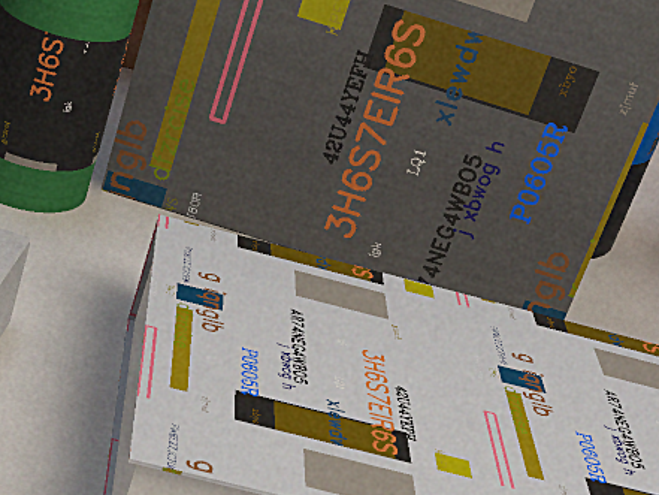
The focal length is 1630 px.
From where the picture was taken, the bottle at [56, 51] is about 0.487 metres away.
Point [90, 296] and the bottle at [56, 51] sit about 0.075 metres from each other.
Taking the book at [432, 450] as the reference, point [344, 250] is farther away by 0.155 metres.
